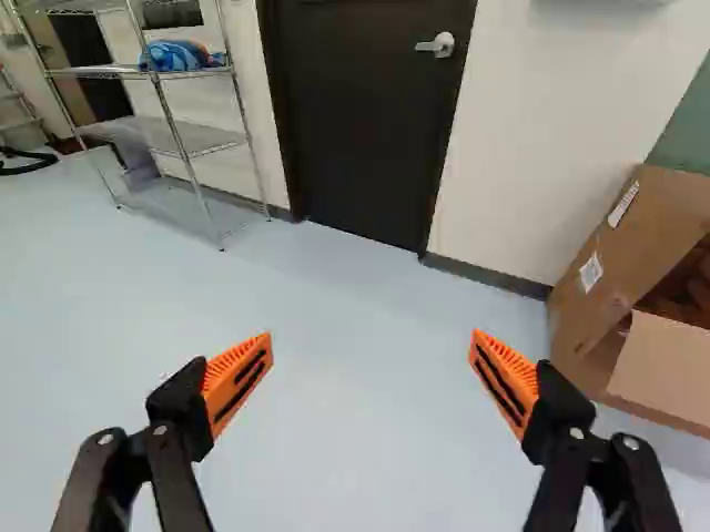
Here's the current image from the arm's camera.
the spot at x=396, y=183 camera distance: 145 cm
Euclidean the spot at x=231, y=308–the spot at x=70, y=358: 62 cm
distance between the spot at x=439, y=200 and the spot at x=249, y=488: 134 cm
closest to lens, the spot at x=436, y=248 or the spot at x=249, y=488: The spot at x=249, y=488
range to the spot at x=70, y=358: 102 cm
distance the spot at x=396, y=183 to the spot at x=531, y=346: 103 cm
farther of the spot at x=439, y=200 and the spot at x=531, y=346: The spot at x=439, y=200
the spot at x=231, y=308 depth from viewpoint: 125 cm
